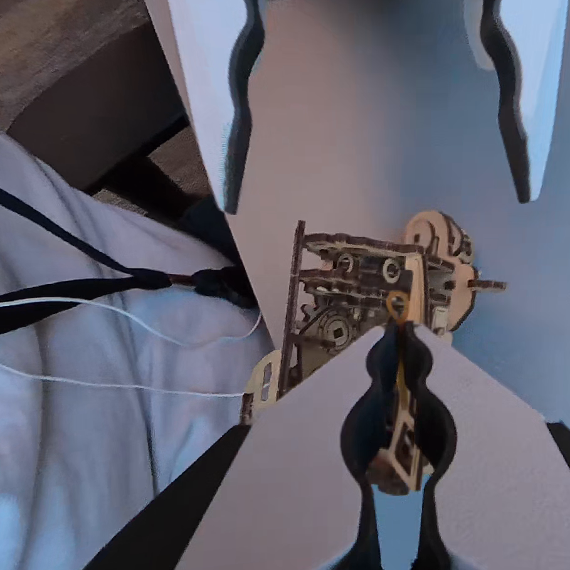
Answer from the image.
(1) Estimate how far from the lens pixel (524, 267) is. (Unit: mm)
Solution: Around 204 mm
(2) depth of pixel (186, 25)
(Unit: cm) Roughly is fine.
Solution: Around 15 cm
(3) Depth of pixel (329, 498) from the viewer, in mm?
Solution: Around 76 mm
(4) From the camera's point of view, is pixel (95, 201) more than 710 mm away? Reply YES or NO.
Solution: NO
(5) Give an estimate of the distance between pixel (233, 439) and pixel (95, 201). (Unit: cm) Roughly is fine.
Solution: Around 30 cm
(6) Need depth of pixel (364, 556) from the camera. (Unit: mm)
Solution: Around 67 mm
